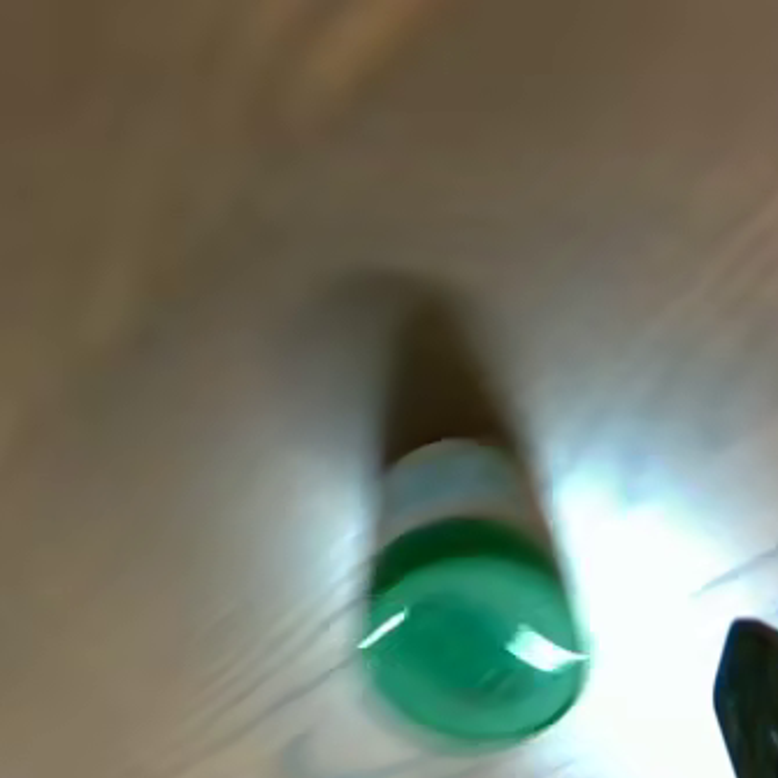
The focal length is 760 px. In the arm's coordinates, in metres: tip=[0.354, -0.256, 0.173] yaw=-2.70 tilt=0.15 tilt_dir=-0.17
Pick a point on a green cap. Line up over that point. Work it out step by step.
Green cap: at (472, 649)
Spot straight below the gripper: (388, 338)
Gap right in the picture ≈ 0.028 m
Gap up in the picture ≈ -0.056 m
Picture right, in the arm's axes = (cos(yaw), sin(yaw)) = (cos(-2.70), sin(-2.70)) = (-0.904, -0.427)
Picture up, in the arm's axes = (-sin(yaw), cos(yaw)) = (0.427, -0.904)
Move = gap right × picture right + gap up × picture up = 0.028 × (-0.904, -0.427) + (-0.056) × (0.427, -0.904) = (-0.049, 0.039) m
New position = tip + move = (0.354, -0.256) + (-0.049, 0.039) = (0.305, -0.217) m
Length of the move = √((-0.049)² + 0.039²) = 0.063 m
Lined up already (within 0.02 m)? 0.063 ≥ 0.02, so no
